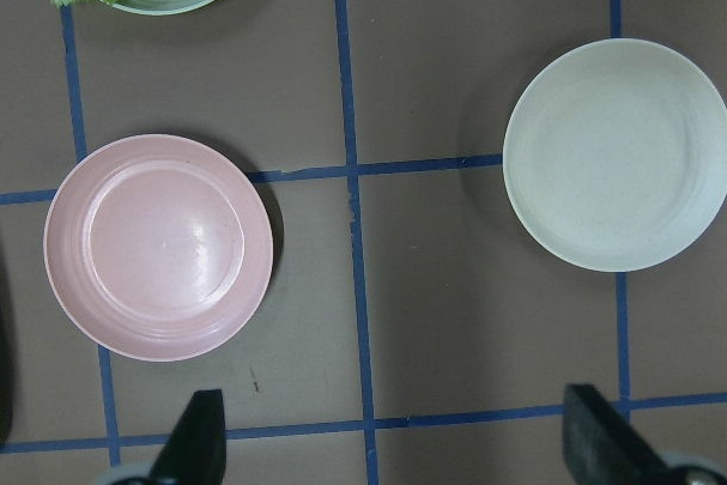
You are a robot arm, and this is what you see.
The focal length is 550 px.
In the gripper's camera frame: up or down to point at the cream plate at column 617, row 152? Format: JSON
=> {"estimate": "up"}
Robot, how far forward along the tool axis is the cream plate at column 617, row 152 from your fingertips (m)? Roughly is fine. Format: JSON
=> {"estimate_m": 0.35}
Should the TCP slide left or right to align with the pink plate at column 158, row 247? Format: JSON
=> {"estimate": "left"}
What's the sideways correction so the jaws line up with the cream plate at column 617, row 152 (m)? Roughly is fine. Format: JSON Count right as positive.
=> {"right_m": 0.23}
